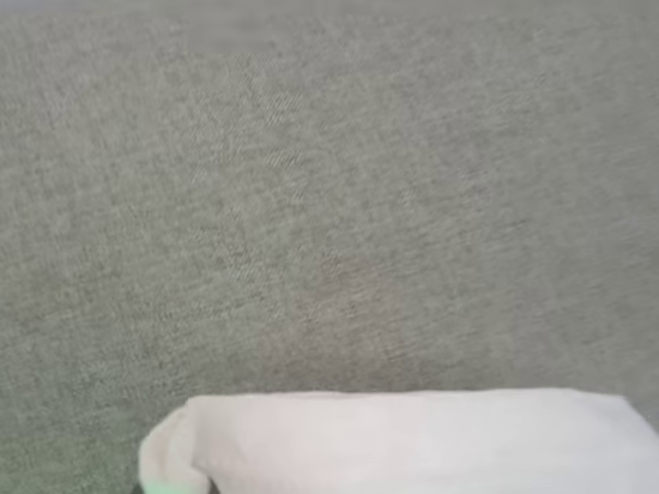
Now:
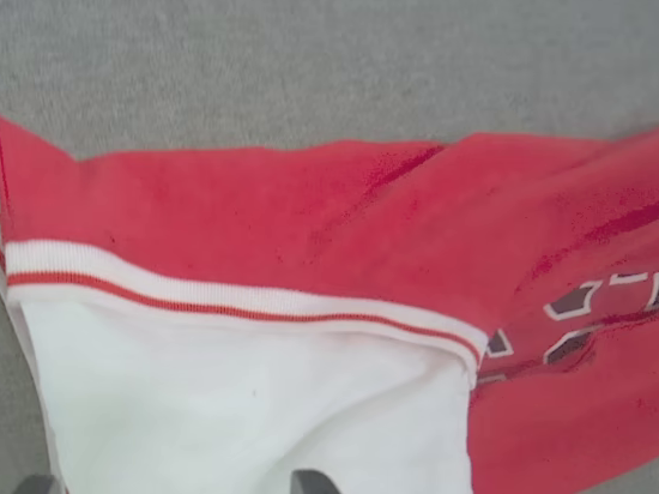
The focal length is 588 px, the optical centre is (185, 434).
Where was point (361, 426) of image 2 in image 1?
out of view
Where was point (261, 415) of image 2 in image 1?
out of view
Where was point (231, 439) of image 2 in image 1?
out of view
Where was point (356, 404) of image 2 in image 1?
out of view
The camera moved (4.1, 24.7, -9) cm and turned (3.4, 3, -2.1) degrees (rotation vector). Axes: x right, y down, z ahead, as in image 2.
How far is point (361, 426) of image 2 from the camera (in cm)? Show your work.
Same point in image 1: out of view, so can't triangulate
Depth by eye ≈ 19.8 cm
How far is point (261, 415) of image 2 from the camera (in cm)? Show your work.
Same point in image 1: out of view, so can't triangulate
Depth by eye ≈ 19.4 cm
